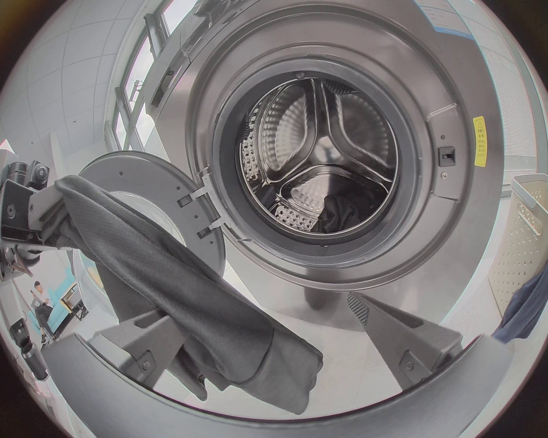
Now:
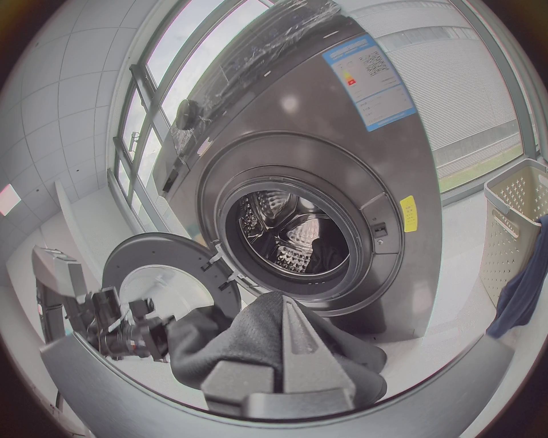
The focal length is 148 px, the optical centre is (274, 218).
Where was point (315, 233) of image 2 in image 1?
[326, 192]
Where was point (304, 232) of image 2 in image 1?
[312, 191]
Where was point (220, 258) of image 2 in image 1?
[205, 194]
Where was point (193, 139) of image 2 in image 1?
[207, 22]
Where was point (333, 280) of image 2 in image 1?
[356, 240]
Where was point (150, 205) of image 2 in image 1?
hidden
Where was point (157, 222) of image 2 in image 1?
hidden
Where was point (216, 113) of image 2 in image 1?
out of view
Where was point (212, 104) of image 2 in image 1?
out of view
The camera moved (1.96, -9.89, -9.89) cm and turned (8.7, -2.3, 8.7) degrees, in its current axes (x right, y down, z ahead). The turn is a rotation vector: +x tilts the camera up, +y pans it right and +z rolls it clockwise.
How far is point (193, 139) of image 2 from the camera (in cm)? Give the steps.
Same point in image 1: (207, 22)
Lens distortion: too large to triangulate
Estimated depth ≈ 23.7 cm
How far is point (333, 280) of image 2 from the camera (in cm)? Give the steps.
Same point in image 1: (356, 240)
Lens distortion: too large to triangulate
Estimated depth ≈ 33.1 cm
